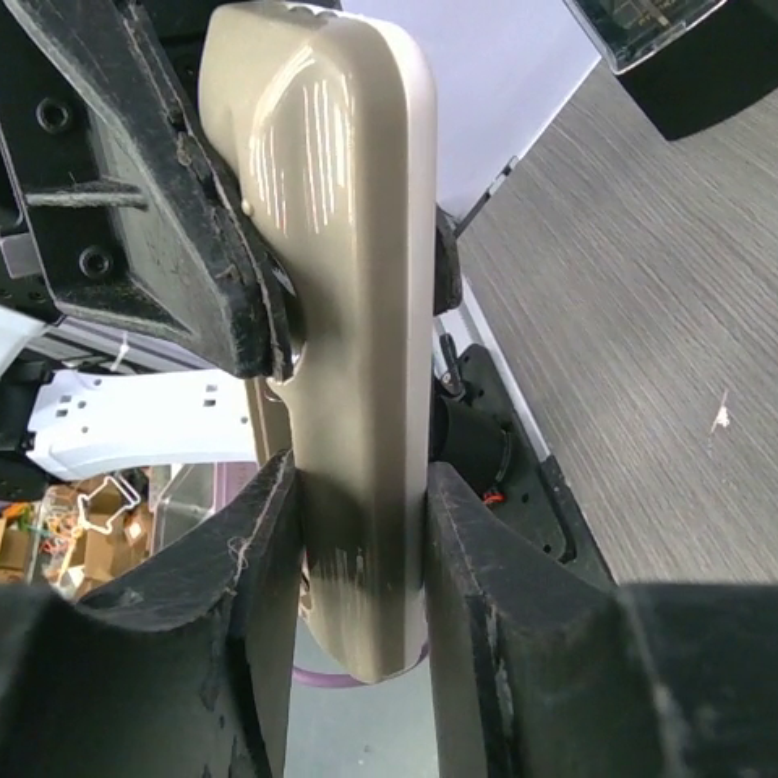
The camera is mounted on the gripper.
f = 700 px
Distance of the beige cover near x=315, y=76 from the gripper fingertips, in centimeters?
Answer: around 8.5 cm
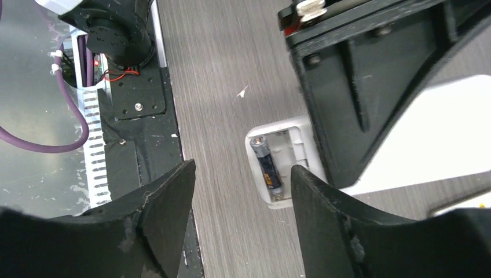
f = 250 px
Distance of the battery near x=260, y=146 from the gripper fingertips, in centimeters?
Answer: around 1.8 cm
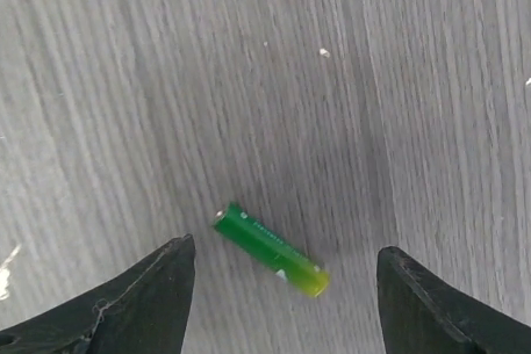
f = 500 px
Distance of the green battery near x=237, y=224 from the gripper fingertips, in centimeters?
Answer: around 2.2 cm
